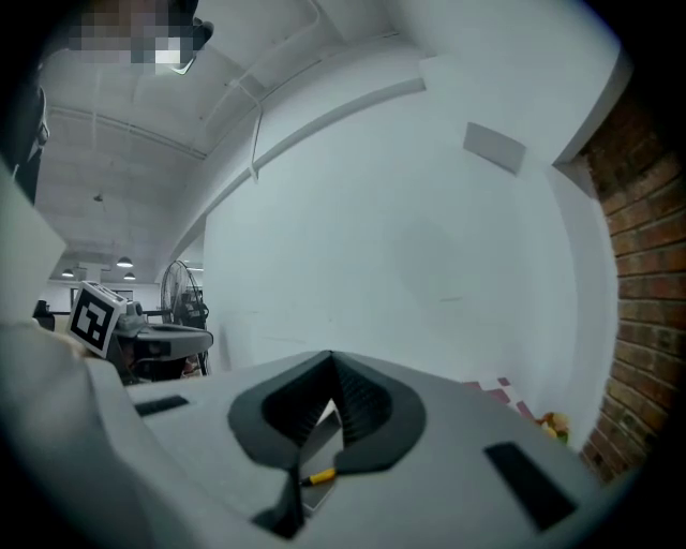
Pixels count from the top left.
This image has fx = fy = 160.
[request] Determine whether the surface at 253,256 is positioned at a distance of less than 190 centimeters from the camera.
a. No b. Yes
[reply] b
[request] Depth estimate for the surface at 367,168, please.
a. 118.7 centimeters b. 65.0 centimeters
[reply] b
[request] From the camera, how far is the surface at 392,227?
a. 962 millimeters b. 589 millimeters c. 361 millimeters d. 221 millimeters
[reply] b
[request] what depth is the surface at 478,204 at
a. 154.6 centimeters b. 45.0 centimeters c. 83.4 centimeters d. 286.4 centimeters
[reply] b
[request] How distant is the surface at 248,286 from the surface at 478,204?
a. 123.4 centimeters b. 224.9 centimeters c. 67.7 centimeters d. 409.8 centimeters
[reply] a
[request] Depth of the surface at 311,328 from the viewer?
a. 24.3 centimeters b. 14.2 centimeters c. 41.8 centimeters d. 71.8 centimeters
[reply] d
